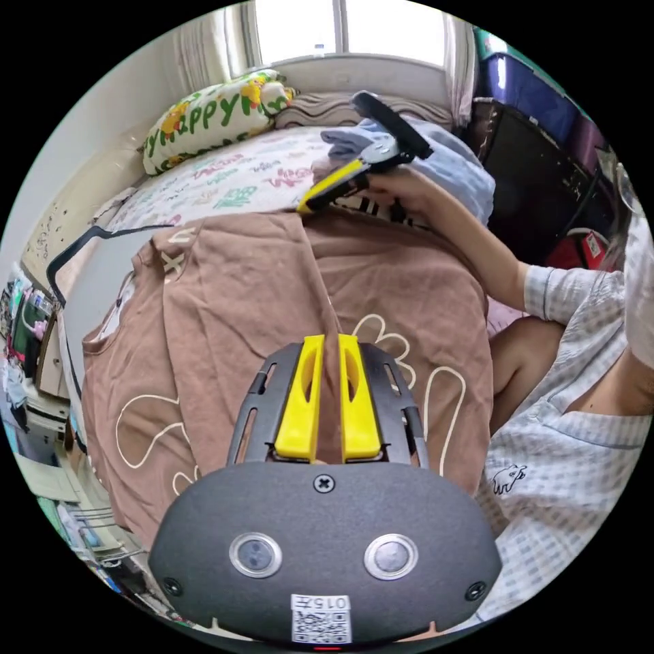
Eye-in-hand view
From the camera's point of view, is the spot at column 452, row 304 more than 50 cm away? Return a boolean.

False

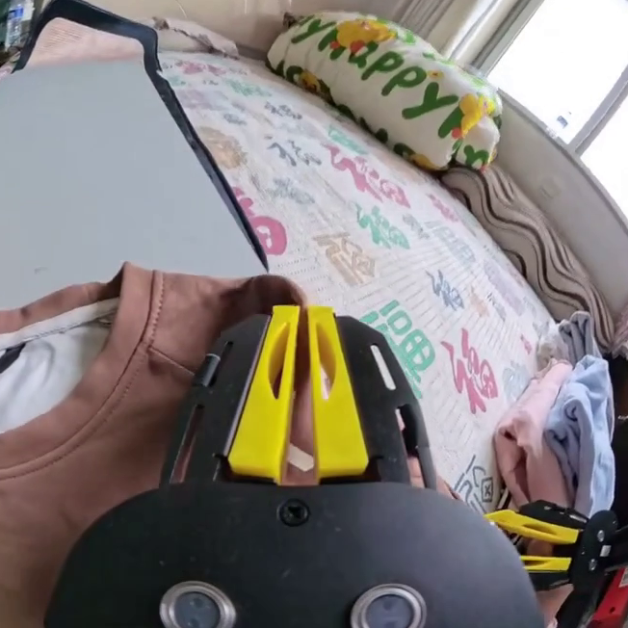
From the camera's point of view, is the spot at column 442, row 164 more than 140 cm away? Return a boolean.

False

